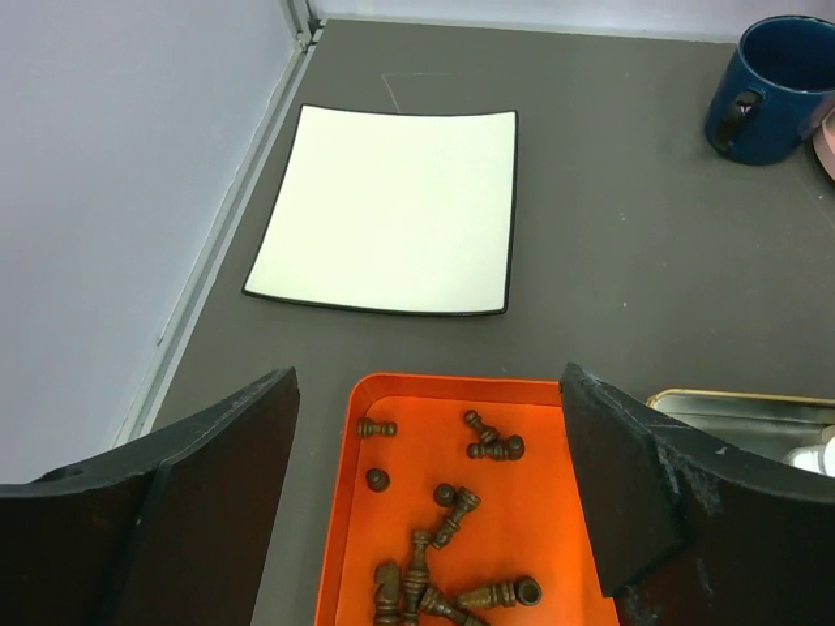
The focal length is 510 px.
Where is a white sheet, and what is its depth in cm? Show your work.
Location: (393, 210)
Opposite edges: (275, 205), (513, 214)
Apparent size = sqrt((513 - 275)^2 + (214 - 205)^2) = 238 px
Physical size ≈ 21.3 cm
Distance from the camera = focal length * physical size / apparent size = 510 * 21.3 / 238 = 45.6 cm
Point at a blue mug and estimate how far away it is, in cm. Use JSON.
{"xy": [771, 84], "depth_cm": 38.3}
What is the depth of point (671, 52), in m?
0.525
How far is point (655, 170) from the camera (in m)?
0.460
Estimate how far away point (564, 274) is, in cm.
42.1
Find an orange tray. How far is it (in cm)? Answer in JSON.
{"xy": [393, 390], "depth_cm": 36.7}
